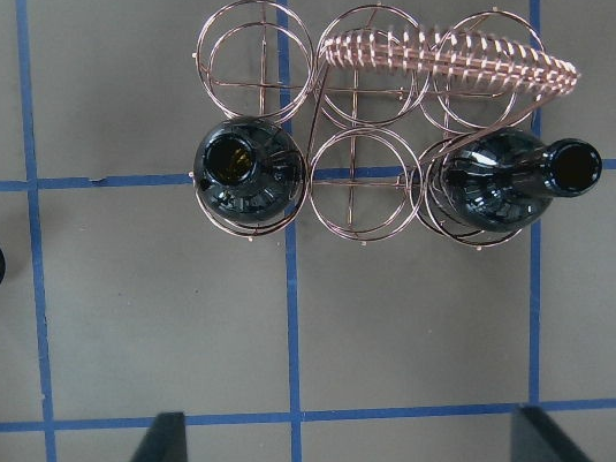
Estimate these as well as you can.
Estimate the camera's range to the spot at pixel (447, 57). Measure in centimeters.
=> 18.4
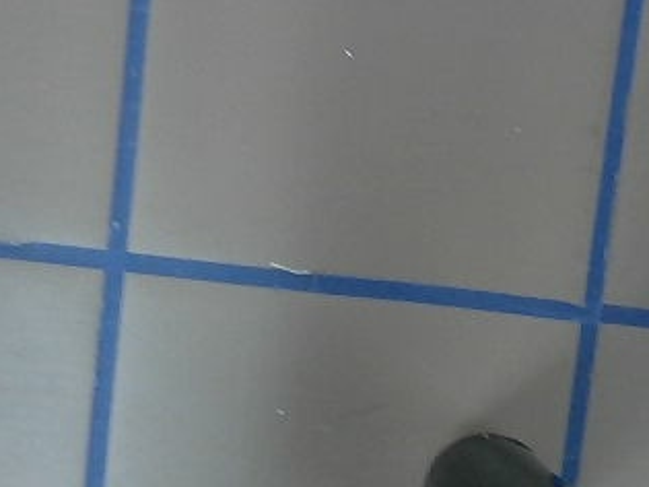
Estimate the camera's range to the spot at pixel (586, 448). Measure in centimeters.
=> 48.9
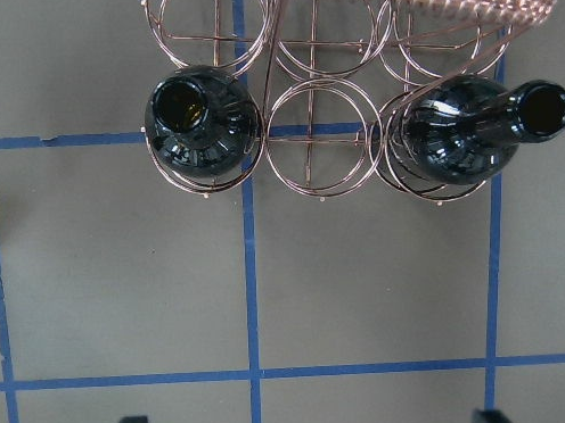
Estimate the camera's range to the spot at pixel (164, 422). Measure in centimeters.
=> 52.7
